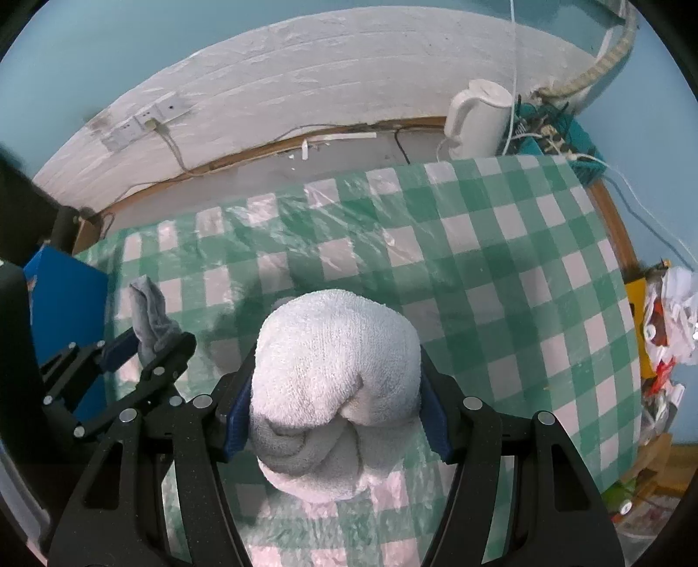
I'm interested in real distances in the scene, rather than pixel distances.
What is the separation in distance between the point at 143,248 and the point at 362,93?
0.663 m

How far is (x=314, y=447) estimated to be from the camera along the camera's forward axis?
0.271ft

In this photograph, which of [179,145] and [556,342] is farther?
[179,145]

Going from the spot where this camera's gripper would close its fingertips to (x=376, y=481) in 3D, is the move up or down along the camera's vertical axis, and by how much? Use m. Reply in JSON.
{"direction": "down", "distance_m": 0.052}

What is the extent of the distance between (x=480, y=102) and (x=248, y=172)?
2.242 feet

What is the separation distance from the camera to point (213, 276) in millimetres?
240

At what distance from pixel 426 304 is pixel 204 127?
2.556ft

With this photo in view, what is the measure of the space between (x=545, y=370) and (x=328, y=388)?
222 millimetres

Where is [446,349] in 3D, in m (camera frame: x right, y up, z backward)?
(0.091, -0.056, -0.206)

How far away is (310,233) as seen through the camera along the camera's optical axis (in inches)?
9.45

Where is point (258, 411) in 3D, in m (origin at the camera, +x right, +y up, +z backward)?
(-0.027, -0.043, -0.080)

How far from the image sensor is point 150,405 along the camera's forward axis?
9.7 cm

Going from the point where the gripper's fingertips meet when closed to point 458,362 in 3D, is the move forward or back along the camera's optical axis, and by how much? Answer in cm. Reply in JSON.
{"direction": "forward", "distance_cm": 7.2}

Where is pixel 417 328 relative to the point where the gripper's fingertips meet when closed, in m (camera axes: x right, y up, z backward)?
(0.065, -0.001, -0.085)

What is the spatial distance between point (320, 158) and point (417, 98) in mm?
345

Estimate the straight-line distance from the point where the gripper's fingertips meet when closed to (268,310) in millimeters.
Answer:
119

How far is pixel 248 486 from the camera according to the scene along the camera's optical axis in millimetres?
178

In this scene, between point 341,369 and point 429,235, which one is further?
point 429,235

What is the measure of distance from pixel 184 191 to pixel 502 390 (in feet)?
3.222

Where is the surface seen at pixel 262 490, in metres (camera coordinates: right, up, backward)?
(-0.065, -0.182, -0.177)

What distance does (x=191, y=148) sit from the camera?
68.8cm

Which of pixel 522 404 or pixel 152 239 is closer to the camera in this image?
pixel 522 404

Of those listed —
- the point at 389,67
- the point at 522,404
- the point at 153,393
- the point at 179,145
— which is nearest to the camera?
the point at 153,393

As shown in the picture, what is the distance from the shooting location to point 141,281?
0.139m

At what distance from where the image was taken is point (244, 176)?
0.755 metres

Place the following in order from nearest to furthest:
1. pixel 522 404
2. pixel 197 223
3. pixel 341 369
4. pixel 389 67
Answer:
pixel 341 369, pixel 522 404, pixel 197 223, pixel 389 67

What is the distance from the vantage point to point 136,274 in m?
0.242
